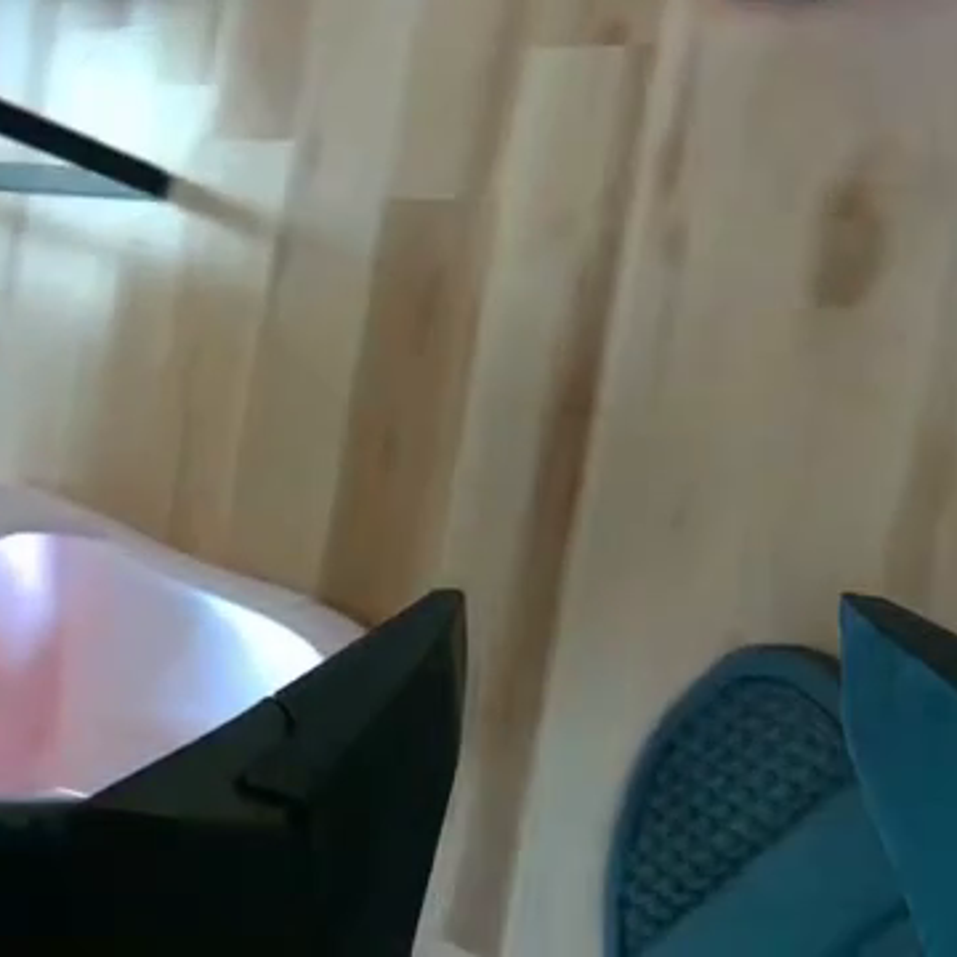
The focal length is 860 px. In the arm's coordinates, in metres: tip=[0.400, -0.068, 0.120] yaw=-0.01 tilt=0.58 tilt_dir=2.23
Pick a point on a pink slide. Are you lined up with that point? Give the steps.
Pink slide: at (25, 639)
Spot straight below the gripper: (816, 600)
Gap right in the image: about -0.309 m
Gap up in the image: about -0.017 m
Image right, in the arm's axes = (cos(yaw), sin(yaw)) = (cos(-0.01), sin(-0.01)) = (1.000, -0.010)
Image up, in the arm's axes = (-sin(yaw), cos(yaw)) = (0.010, 1.000)
Move = gap right * image right + gap up * image up = -0.309 * (1.000, -0.010) + (-0.017) * (0.010, 1.000) = (-0.309, -0.014) m
Target = tip + move = (0.400, -0.068) + (-0.309, -0.014) = (0.091, -0.082) m
Distance to move = sqrt((-0.309)^2 + (-0.014)^2) = 0.309 m
Lined up (within 0.02 m)? 0.309 >= 0.02, so no
